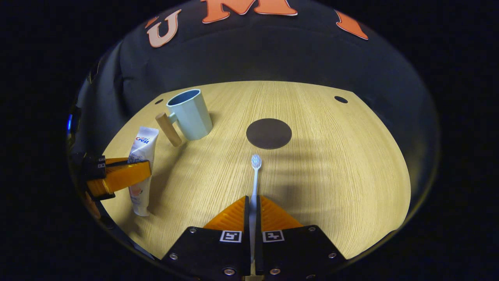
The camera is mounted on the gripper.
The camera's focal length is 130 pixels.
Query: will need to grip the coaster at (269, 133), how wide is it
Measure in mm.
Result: approx. 93 millimetres
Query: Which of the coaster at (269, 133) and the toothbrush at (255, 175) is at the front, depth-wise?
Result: the toothbrush
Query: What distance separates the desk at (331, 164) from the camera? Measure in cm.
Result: approx. 18.1 centimetres
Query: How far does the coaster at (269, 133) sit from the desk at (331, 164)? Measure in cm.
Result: approx. 13.8 centimetres
